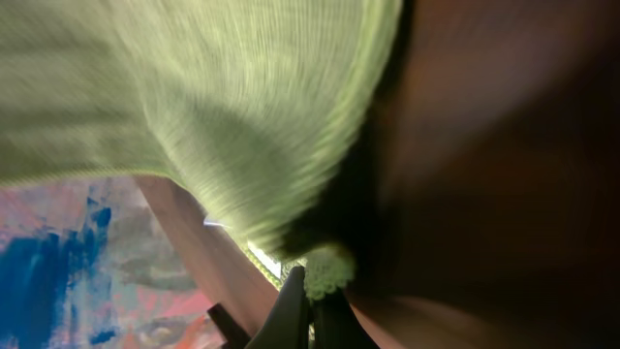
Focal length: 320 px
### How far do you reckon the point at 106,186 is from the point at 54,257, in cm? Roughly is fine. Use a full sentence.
The point at 54,257 lies at a distance from the point at 106,186 of about 37 cm.

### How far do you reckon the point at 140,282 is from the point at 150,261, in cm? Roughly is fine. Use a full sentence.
The point at 150,261 lies at a distance from the point at 140,282 of about 10 cm.

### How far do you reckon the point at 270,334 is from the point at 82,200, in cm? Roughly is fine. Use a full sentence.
The point at 82,200 lies at a distance from the point at 270,334 of about 179 cm.

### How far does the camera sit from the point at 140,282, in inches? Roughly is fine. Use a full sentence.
The camera is separated from the point at 140,282 by 55 in.

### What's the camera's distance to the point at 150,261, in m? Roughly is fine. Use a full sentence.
The point at 150,261 appears at a camera distance of 1.43 m.

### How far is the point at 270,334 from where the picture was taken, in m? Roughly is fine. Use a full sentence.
From the lens, the point at 270,334 is about 0.06 m away.

